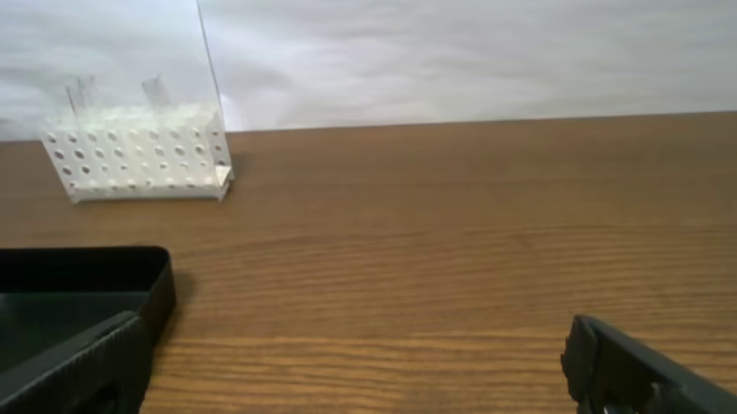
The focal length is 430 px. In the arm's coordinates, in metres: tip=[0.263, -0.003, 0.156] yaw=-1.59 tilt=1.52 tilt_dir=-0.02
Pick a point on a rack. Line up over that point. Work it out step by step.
Rack: at (137, 151)
Going straight down, the gripper lands: below the picture
Error right in the picture ≈ -0.243 m
Error up in the picture ≈ 0.344 m
Picture right, in the arm's axes = (cos(yaw), sin(yaw)) = (cos(-1.59), sin(-1.59)) = (-0.019, -1.000)
Picture up, in the arm's axes = (-sin(yaw), cos(yaw)) = (1.000, -0.019)
Move = error right * picture right + error up * picture up = -0.243 * (-0.019, -1.000) + 0.344 * (1.000, -0.019) = (0.349, 0.236) m
New position = tip + move = (0.263, -0.003) + (0.349, 0.236) = (0.612, 0.233) m
Distance to move = sqrt(0.349^2 + 0.236^2) = 0.421 m
Lined up before moving (within 0.02 m)? 0.421 >= 0.02, so no
